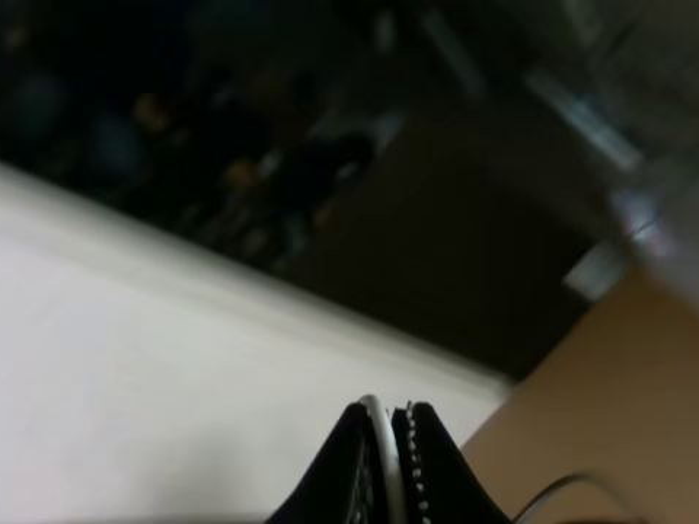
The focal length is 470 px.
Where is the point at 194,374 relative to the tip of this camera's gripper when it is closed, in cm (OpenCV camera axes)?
(-18.3, 9.5, 46.0)

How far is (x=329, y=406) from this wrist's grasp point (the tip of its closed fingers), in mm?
651

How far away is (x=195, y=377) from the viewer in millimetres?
559

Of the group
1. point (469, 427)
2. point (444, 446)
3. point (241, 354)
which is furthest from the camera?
point (469, 427)

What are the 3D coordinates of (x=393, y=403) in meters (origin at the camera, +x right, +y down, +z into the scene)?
(0.077, 0.242, 0.803)

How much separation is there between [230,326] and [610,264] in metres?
0.834

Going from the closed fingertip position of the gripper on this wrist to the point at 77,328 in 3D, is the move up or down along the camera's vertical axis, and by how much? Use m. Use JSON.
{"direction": "down", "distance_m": 0.027}

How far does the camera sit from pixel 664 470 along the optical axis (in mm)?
792

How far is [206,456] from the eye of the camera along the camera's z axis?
0.646 m

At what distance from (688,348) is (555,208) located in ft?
1.338

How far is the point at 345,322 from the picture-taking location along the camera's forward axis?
2.266 ft

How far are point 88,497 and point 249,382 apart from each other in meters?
0.227

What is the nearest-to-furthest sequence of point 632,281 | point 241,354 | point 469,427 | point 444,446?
point 444,446, point 241,354, point 632,281, point 469,427

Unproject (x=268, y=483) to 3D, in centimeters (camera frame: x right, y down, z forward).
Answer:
(-12.6, 35.2, 75.9)

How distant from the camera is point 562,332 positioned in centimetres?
101.0

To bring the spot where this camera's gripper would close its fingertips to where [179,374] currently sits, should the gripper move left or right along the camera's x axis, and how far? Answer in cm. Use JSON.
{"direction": "left", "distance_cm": 19.5}

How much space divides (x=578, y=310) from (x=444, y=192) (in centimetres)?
39.7

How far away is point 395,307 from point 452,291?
0.134 meters

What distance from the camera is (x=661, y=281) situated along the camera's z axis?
0.892 meters

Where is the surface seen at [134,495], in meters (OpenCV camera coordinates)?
(-0.273, 0.299, 0.624)

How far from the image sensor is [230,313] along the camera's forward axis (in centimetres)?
53.3

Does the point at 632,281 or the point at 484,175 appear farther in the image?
the point at 484,175

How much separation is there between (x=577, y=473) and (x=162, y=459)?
74.7cm

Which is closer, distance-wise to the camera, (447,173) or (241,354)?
(241,354)

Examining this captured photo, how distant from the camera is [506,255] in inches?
41.02

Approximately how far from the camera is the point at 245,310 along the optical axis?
542 mm

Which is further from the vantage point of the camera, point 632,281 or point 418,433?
point 632,281
